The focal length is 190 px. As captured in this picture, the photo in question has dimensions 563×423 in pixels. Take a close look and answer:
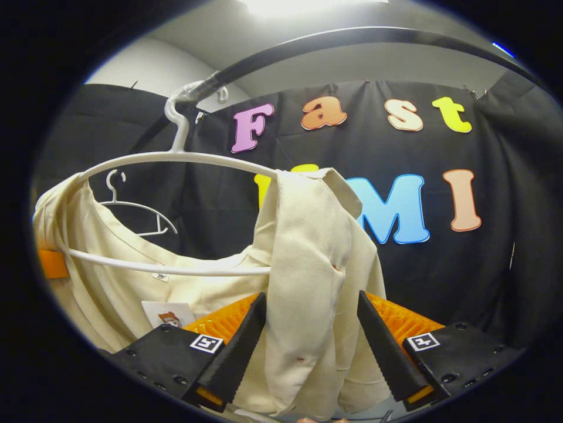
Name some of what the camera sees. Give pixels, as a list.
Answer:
- hanger (169, 158)

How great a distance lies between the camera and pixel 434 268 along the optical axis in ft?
1.708

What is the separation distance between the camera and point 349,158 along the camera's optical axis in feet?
2.303

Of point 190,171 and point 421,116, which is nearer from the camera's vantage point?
point 421,116

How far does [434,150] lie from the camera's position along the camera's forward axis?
0.550 meters

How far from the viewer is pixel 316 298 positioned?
113 mm

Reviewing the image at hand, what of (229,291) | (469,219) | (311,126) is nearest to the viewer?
(229,291)

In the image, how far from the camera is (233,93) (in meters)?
1.957

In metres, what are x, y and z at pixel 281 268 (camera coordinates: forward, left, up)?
(0.120, 0.001, -0.044)

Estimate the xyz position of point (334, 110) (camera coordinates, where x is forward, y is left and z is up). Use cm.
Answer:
(75.3, -23.4, 55.5)

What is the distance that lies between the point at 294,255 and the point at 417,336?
0.309ft

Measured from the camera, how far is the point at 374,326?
0.277ft

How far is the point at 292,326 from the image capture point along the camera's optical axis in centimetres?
10.8

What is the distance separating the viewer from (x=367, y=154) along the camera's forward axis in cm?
67.3

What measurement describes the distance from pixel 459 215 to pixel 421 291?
391mm

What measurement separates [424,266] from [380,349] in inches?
27.73

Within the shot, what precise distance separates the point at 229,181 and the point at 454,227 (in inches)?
41.75

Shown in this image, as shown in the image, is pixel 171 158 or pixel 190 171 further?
pixel 190 171
